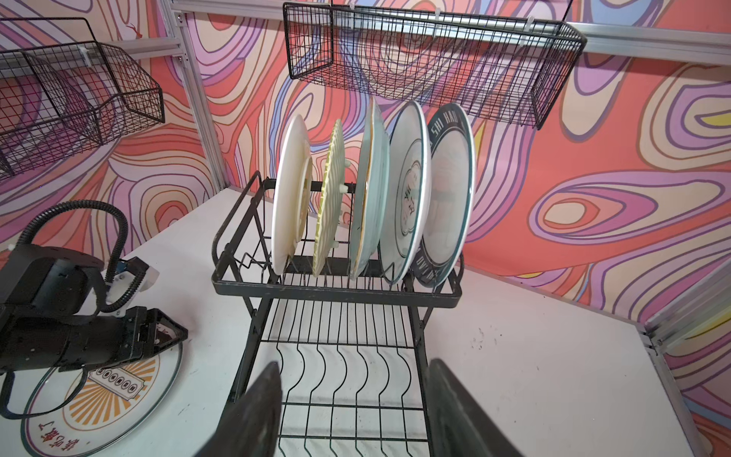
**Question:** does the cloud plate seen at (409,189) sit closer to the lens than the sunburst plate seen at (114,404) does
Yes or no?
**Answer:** yes

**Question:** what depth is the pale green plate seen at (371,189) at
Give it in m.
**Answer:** roughly 0.219 metres

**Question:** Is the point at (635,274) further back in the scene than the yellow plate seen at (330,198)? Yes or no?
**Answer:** yes

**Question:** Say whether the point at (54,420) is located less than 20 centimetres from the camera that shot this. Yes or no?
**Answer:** no

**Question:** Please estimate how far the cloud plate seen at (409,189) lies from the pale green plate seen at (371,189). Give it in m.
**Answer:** roughly 0.110 metres

